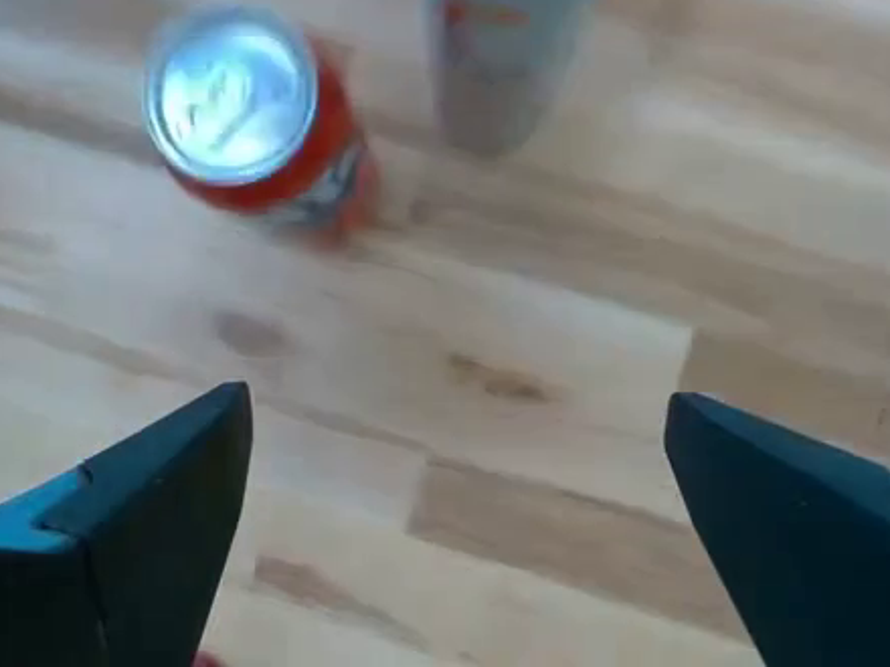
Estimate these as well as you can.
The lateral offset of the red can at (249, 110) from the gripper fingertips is 6.0 centimetres left.
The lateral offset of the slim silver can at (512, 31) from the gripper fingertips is 1.8 centimetres right.
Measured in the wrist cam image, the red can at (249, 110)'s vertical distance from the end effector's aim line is 4.1 centimetres up.
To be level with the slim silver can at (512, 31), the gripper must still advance 10.8 centimetres.
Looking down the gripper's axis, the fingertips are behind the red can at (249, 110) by 11.1 centimetres.
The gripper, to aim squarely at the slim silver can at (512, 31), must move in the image up.
